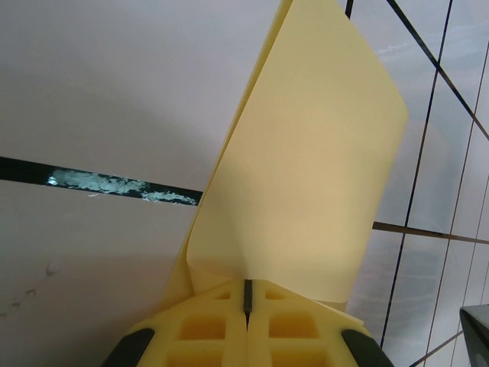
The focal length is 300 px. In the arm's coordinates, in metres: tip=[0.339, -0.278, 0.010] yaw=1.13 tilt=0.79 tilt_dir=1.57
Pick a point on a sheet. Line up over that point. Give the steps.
Sheet: pixel (313, 153)
Where the gripper would land: (241, 291)
Offset right in the image ≈ 0.034 m
Offset up in the image ≈ 0.043 m
Image right, in the arm's axes = (cos(yaw), sin(yaw)) = (cos(1.13), sin(1.13)) = (0.427, 0.904)
Image up, in the arm's axes = (-sin(yaw), cos(yaw)) = (-0.904, 0.427)
Move = offset right · image right + offset up · image up = 0.034 · (0.427, 0.904) + 0.043 · (-0.904, 0.427) = (-0.024, 0.049) m
Goal = tip + move = (0.339, -0.278) + (-0.024, 0.049) = (0.315, -0.229) m
Length of the move = √((-0.024)² + 0.049²) = 0.055 m
Lined up before moving (within 0.02 m)? 0.055 ≥ 0.02, so no
